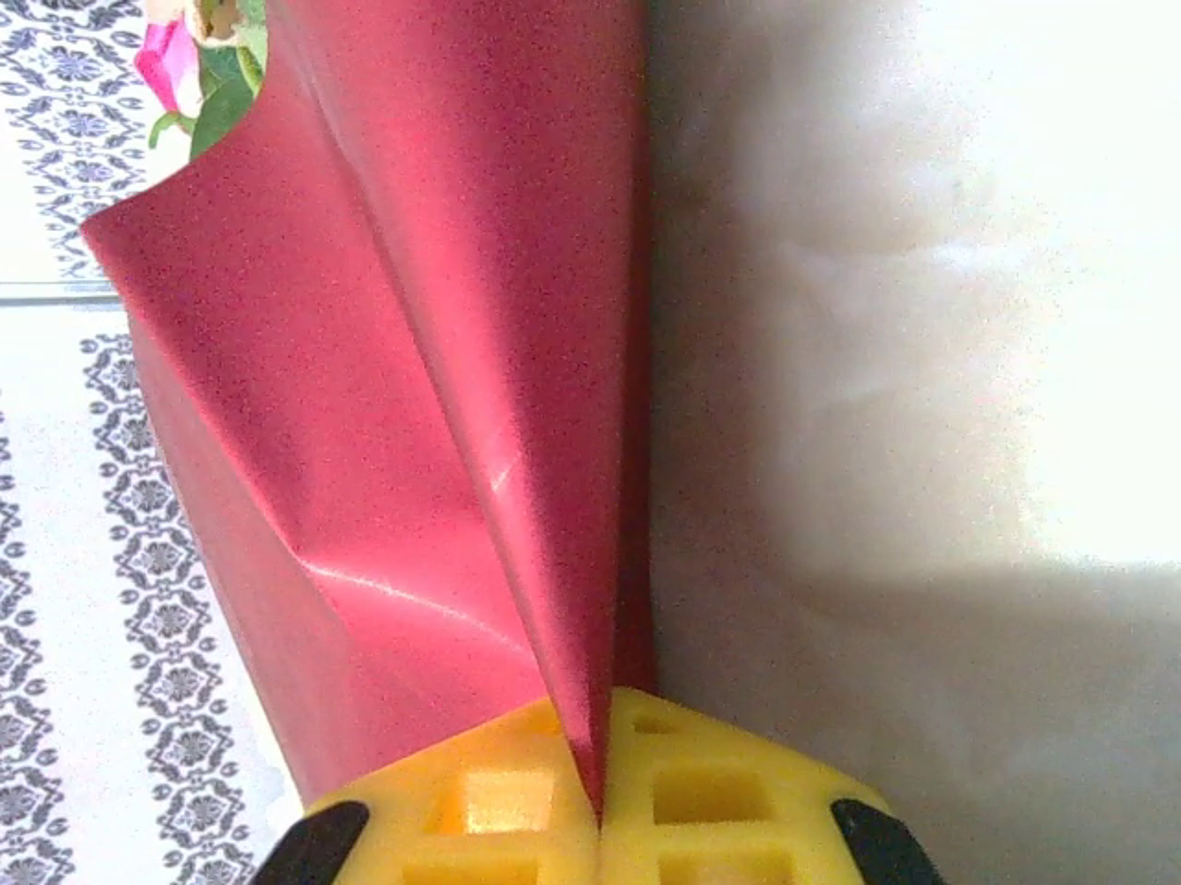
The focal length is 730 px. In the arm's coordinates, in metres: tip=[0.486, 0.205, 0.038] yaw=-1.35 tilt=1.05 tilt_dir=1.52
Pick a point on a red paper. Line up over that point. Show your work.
Red paper: at (392, 367)
Where the gripper would land: (734, 674)
Offset right in the image ≈ -0.058 m
Offset up in the image ≈ 0.041 m
Image right, in the arm's axes = (cos(yaw), sin(yaw)) = (cos(-1.35), sin(-1.35)) = (0.219, -0.976)
Image up, in the arm's axes = (-sin(yaw), cos(yaw)) = (0.976, 0.219)
Move = offset right * image right + offset up * image up = -0.058 * (0.219, -0.976) + 0.041 * (0.976, 0.219) = (0.027, 0.066) m
Goal = tip + move = (0.486, 0.205) + (0.027, 0.066) = (0.513, 0.271) m
Length of the move = sqrt(0.027^2 + 0.066^2) = 0.071 m
Lined up before the move (within 0.02 m)? 0.071 >= 0.02, so no
